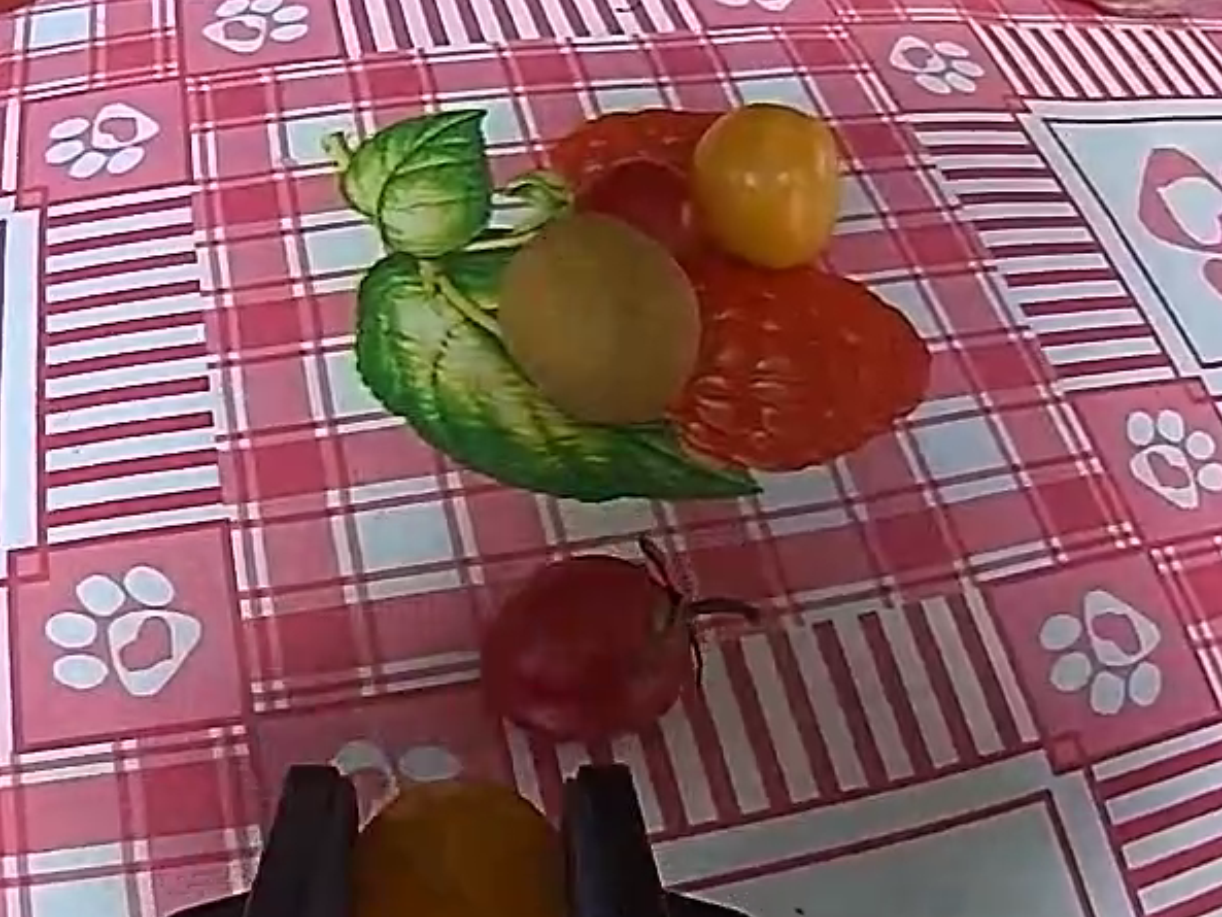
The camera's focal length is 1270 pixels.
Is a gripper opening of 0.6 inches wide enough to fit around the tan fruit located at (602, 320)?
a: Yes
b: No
b
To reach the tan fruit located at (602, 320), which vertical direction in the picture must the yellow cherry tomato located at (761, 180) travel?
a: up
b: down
b
